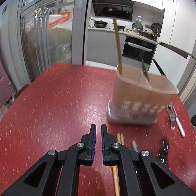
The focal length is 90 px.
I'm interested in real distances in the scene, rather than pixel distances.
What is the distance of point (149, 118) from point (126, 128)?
80 mm

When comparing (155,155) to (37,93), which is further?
(37,93)

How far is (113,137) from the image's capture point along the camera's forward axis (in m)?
0.09

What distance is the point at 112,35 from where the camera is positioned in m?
1.50

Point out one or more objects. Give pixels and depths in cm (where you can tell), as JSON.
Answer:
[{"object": "red table", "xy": [53, 105], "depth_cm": 30.7}, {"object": "glass sliding door", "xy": [45, 37]}, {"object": "oven", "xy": [139, 48], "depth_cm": 146.6}, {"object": "tan utensil holder", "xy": [140, 96], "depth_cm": 20.7}]

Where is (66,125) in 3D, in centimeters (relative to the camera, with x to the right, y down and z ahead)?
(-9.4, 8.1, 25.7)

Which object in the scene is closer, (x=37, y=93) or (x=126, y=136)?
(x=126, y=136)

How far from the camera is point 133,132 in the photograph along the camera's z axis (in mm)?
257

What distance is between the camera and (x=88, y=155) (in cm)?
6.4

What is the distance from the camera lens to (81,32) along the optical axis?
0.41m

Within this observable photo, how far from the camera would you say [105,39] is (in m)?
1.59

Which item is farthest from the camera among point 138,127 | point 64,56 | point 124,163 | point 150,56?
point 150,56

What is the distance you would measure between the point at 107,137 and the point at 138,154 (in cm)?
3.6

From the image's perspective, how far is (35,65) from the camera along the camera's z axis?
74.6 cm

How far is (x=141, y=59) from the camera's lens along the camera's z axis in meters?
1.59

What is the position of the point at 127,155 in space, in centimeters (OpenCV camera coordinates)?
(2.2, 4.3, 5.9)

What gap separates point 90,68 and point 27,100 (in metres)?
0.38

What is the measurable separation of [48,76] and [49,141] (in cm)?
36.0
